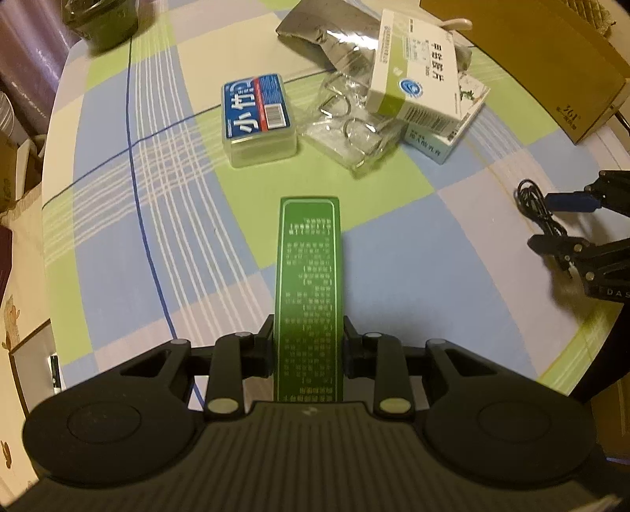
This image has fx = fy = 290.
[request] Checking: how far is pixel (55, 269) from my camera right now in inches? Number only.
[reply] 8.5
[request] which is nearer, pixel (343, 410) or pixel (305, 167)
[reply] pixel (343, 410)
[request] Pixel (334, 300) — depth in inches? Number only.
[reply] 5.8
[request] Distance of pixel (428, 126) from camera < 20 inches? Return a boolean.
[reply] true
